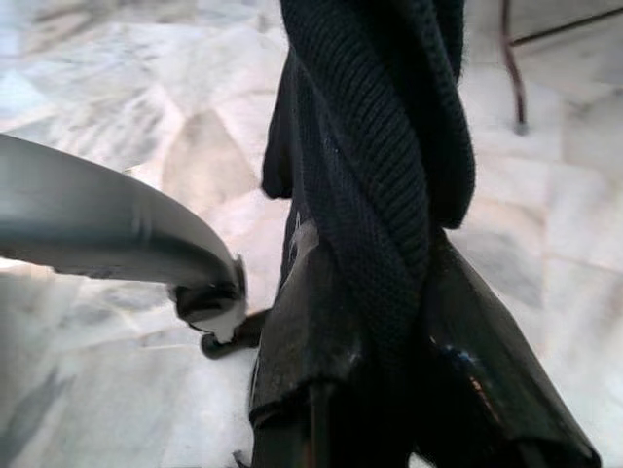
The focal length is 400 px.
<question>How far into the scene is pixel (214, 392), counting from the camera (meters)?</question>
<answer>0.80 m.</answer>
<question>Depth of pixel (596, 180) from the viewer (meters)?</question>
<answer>0.94 m.</answer>
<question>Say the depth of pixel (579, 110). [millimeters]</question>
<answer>1036 mm.</answer>
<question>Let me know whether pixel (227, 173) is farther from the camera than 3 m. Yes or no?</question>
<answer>No.</answer>
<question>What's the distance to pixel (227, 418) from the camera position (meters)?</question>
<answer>0.77 m.</answer>
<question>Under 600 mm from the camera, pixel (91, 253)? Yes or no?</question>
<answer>Yes.</answer>
